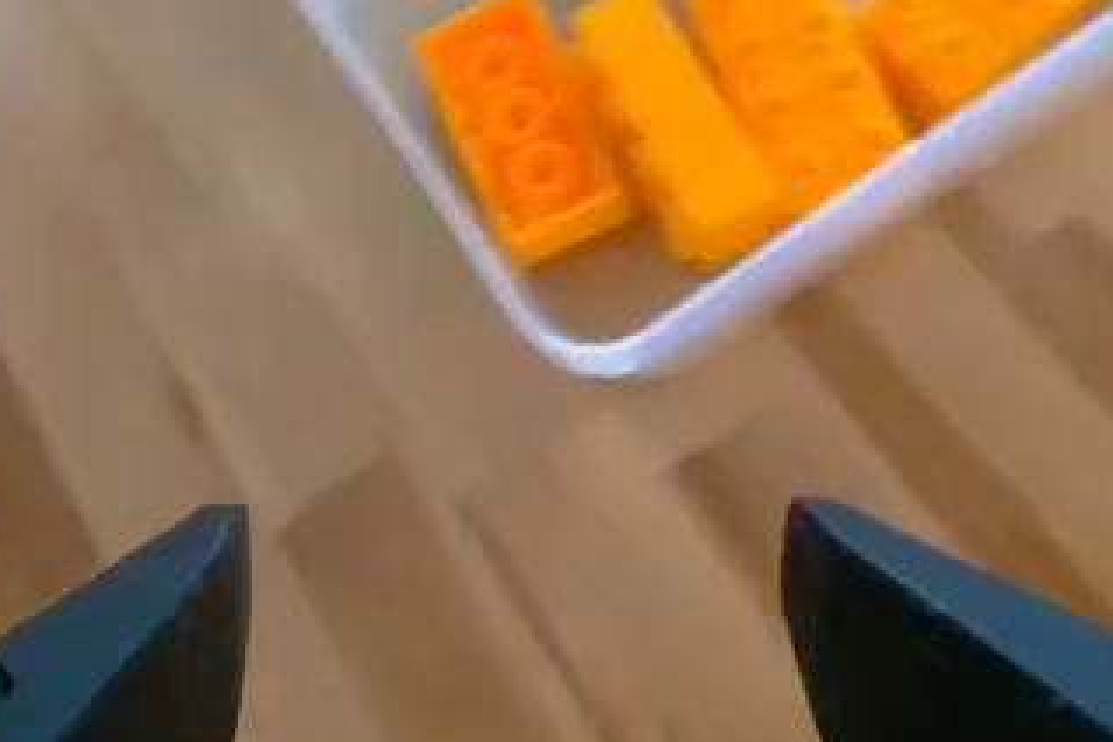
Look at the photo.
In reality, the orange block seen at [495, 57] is 3.4cm wide.
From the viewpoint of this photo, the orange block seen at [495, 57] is 29.0cm away.
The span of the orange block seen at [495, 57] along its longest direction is 6.8cm.
